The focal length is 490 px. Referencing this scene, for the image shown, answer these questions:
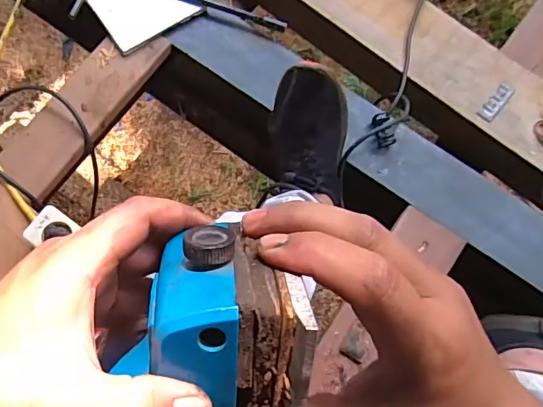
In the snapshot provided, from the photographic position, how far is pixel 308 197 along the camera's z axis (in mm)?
673

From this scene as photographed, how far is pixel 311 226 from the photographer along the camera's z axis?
0.20 metres

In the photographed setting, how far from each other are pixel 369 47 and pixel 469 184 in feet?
0.95

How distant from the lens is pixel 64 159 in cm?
66.2

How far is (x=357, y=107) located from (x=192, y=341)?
641 millimetres

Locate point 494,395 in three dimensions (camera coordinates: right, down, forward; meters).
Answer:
(0.094, 0.083, 0.218)

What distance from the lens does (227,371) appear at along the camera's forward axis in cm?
17.0

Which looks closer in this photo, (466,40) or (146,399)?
(146,399)

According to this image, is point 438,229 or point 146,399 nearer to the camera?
point 146,399

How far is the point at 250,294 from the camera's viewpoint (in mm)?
167

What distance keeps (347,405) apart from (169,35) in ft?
2.20

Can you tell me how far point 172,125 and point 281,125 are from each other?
1.18 metres

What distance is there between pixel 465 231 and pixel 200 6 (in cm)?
51.8

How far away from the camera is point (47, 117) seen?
2.198 ft

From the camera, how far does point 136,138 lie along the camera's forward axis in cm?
174.8

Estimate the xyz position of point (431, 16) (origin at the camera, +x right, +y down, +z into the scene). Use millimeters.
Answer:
(256, -305, 891)

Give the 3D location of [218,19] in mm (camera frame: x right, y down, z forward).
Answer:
(-89, -283, 784)

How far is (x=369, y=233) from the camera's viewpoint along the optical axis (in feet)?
0.65

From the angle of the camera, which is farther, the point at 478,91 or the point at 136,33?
the point at 478,91

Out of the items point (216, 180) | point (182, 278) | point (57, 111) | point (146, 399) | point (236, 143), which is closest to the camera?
point (146, 399)

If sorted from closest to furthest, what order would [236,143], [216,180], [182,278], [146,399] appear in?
[146,399]
[182,278]
[236,143]
[216,180]

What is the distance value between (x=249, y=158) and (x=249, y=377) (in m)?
0.78

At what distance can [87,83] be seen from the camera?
71.4cm
